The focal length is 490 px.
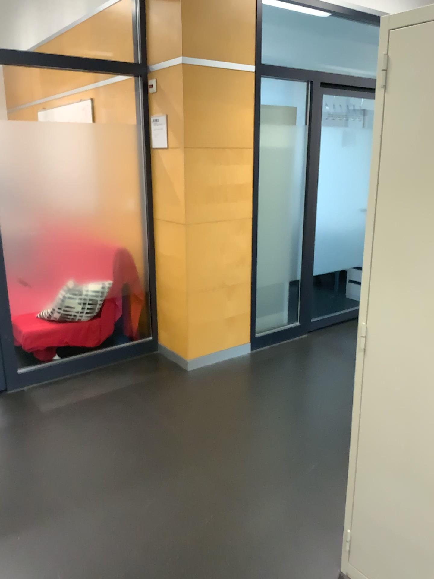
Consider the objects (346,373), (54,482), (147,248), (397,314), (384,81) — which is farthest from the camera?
(147,248)

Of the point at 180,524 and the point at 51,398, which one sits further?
the point at 51,398

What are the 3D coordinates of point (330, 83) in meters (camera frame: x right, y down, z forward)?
(0.90, -1.57, 3.83)

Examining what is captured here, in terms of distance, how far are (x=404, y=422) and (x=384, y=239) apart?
0.57 m

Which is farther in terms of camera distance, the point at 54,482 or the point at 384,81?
the point at 54,482

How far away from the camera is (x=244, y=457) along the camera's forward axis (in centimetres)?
252

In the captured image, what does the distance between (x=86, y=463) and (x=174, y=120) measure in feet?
7.17

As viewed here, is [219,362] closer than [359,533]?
No

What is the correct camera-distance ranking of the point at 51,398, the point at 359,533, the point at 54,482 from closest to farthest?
the point at 359,533
the point at 54,482
the point at 51,398

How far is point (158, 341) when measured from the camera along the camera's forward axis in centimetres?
389

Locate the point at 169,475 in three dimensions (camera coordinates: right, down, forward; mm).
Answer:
(-228, 939, 2377)

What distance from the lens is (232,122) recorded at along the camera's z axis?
11.0 ft

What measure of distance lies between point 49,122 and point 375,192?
2.43 m

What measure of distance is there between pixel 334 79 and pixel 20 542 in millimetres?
3655

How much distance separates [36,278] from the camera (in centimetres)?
326

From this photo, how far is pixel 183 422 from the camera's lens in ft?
9.32

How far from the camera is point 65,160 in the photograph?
321cm

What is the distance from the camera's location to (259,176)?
12.1 ft

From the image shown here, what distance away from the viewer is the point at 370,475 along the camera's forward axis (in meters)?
1.64

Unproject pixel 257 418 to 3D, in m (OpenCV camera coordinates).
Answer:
(0.25, 0.80, 2.88)

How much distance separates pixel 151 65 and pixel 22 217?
1.31 m

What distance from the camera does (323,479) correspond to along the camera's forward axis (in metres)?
2.32

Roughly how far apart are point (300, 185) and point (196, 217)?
1.03m
